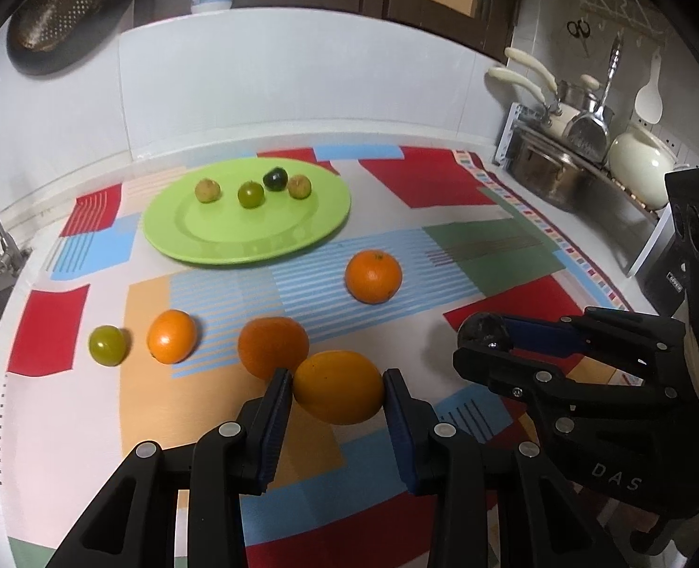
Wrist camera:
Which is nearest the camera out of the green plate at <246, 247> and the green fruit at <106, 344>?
Looks like the green fruit.
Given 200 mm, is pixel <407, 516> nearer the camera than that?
Yes
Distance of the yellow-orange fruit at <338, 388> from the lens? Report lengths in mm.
It's about 106 mm away.
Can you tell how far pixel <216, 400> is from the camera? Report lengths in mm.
147 mm, roughly.
